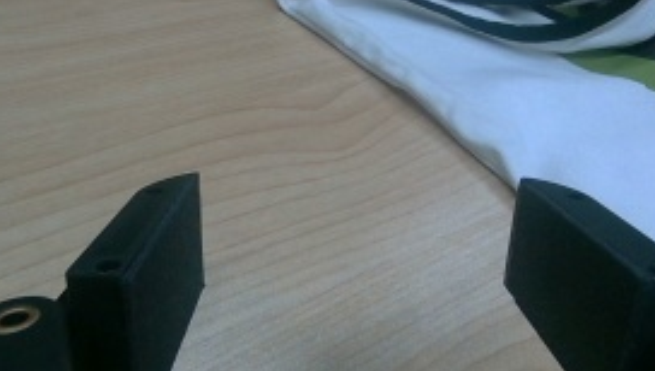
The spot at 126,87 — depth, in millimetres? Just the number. 204
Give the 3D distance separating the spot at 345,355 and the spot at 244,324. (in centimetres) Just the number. 2.7
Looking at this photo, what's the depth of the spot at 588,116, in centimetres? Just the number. 19.5
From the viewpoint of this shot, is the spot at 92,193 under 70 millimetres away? no
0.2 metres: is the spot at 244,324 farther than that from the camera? no
